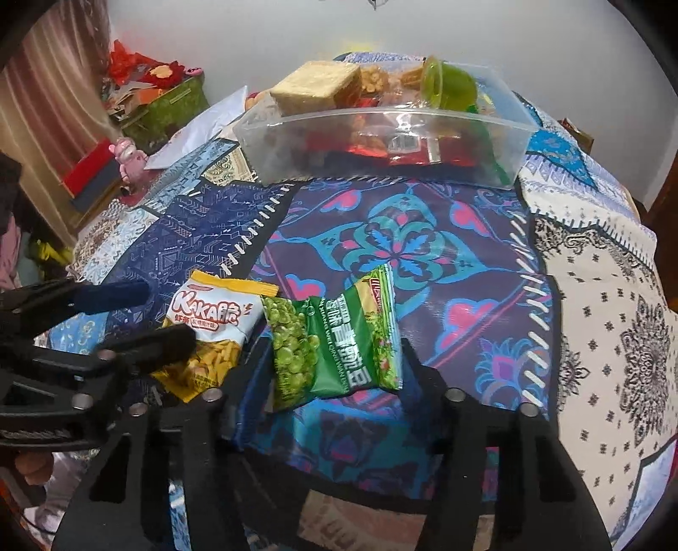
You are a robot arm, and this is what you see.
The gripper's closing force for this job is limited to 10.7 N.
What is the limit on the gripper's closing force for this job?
10.7 N
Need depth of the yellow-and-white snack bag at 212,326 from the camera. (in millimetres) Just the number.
130
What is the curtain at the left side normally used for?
Covering a window or doorway
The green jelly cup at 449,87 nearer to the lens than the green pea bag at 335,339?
no
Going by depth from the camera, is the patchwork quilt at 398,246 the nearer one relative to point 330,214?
yes
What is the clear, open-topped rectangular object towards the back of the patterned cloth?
It is a transparent plastic container holding various packaged items.
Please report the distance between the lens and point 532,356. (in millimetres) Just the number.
101
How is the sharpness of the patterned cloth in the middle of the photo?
Reasonably sharp, with the pattern clearly visible
